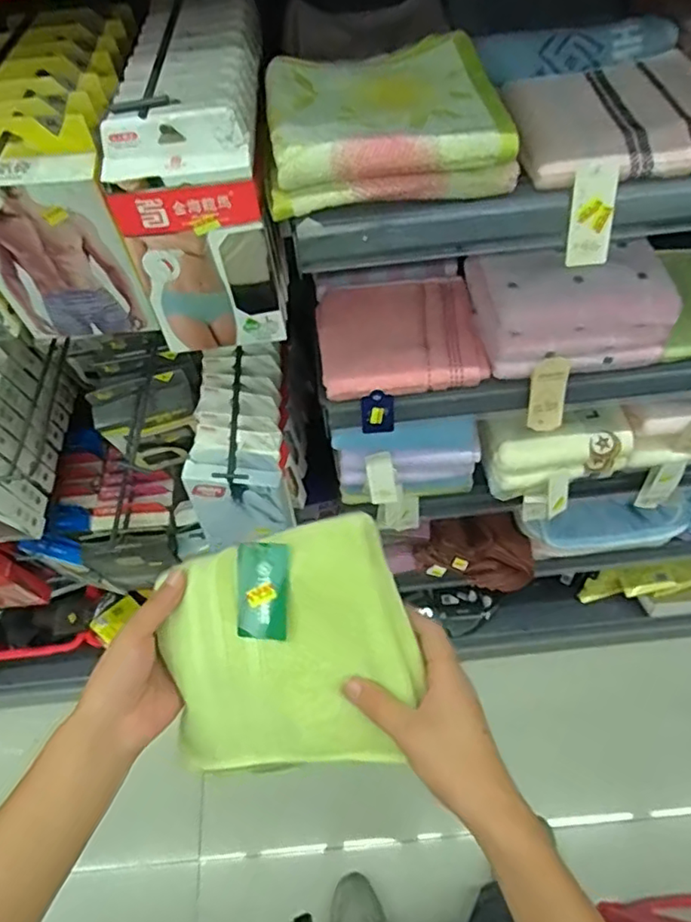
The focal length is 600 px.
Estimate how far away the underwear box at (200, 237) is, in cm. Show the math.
Opposite edges: (262, 131), (176, 353)
True size ≈ 20.1 cm
Size in the image = √((262 − 176)² + (353 − 131)²) = 238 px
Distance from the camera = focal length × true size ÷ size in the image = 600 × 20.1 ÷ 238 = 50.7 cm
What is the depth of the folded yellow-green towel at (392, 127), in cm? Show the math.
Opposite edges: (268, 139), (509, 114)
True size ≈ 20.6 cm
Size in the image = √((509 − 268)² + (139 − 114)²) = 242 px
Distance from the camera = focal length × true size ÷ size in the image = 600 × 20.6 ÷ 242 = 51.1 cm
